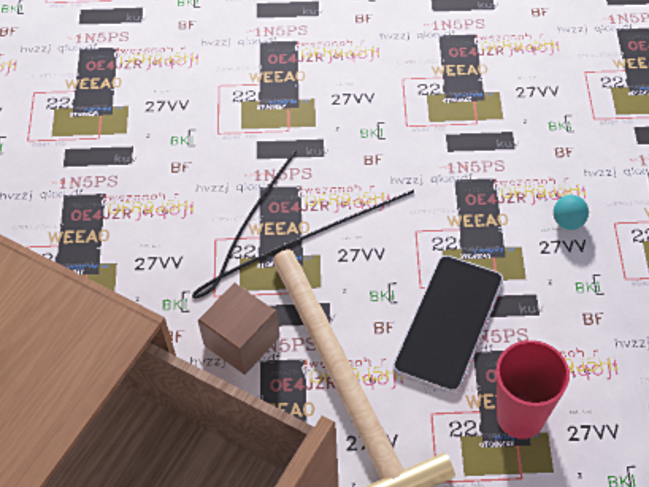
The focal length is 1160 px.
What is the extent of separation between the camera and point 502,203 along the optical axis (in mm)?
1325

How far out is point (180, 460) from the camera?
99.9cm

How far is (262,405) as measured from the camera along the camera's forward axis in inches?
35.68

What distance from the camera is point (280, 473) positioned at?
3.246ft

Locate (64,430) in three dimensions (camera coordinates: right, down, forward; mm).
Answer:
(-192, 139, 862)

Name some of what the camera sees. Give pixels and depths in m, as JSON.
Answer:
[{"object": "ball", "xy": [570, 211], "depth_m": 1.272}]

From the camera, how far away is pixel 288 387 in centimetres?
120.5

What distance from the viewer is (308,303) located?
1.230 m

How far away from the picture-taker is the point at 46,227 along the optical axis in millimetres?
1325

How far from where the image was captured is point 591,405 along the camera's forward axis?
1.183m
